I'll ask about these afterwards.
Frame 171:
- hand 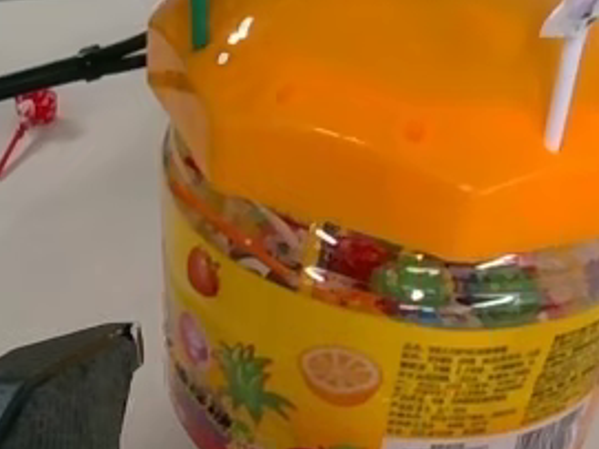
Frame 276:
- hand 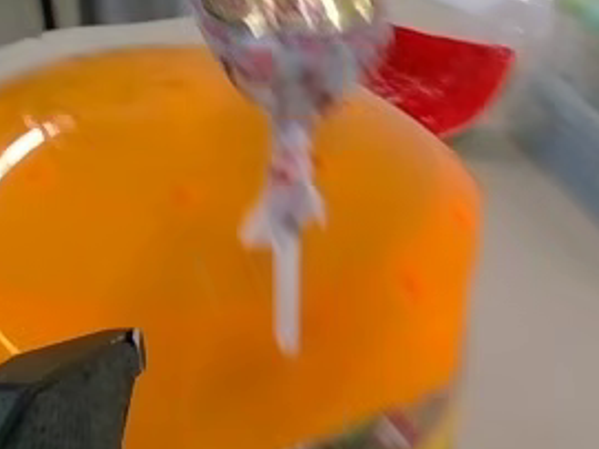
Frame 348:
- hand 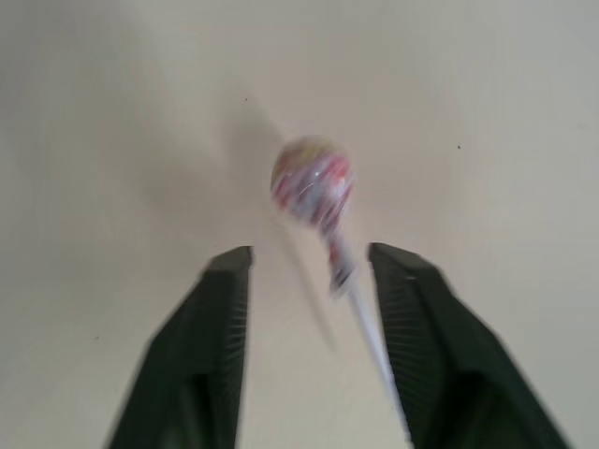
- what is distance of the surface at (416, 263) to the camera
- 0.080 m
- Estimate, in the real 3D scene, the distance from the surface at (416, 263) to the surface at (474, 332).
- 0.020 m
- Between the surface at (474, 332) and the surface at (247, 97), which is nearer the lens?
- the surface at (474, 332)
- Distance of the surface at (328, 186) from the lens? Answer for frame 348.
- 0.108 m
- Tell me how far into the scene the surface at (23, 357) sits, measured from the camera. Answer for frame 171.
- 0.085 m
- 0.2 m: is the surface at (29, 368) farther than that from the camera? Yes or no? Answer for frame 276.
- no
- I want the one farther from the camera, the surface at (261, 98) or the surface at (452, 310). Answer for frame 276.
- the surface at (452, 310)
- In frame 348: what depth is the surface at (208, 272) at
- 0.078 m
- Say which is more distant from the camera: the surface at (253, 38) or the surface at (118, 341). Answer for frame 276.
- the surface at (253, 38)
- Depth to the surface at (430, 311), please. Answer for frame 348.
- 0.066 m
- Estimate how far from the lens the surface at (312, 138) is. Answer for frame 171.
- 0.175 m
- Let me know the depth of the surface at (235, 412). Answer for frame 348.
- 0.074 m
